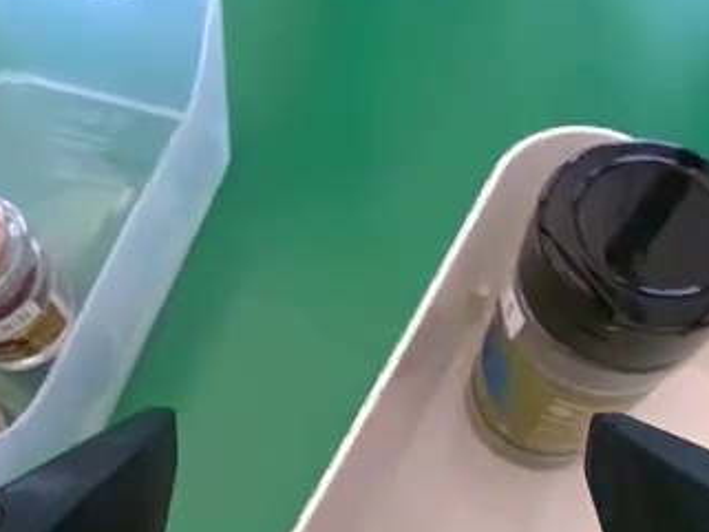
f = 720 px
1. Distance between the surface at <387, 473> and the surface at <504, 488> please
About 3.7 cm.
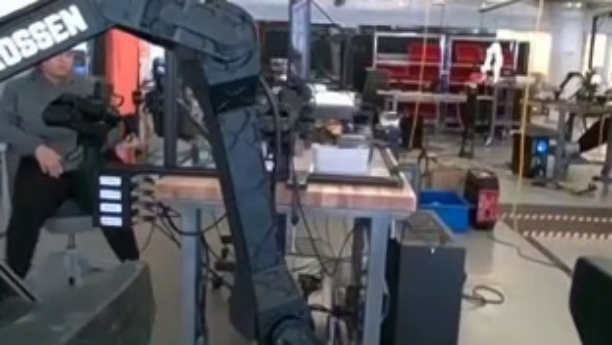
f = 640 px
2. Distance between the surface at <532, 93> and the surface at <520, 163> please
About 57.4 cm.
